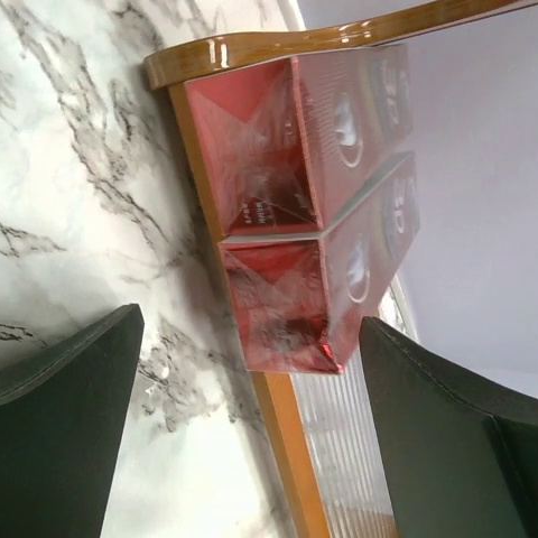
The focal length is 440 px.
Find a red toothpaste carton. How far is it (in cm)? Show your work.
Pixel: (294, 131)
Endpoints: (293, 57), (327, 224)
Apparent span = sqrt((327 - 293)**2 + (224 - 57)**2) = 170 px
Real span ~ 5.4 cm
Depth = focal length * real span / apparent span = 440 * 5.4 / 170 = 14.0 cm
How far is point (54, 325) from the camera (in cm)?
13.3
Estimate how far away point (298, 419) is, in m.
0.224
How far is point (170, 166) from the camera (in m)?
0.180
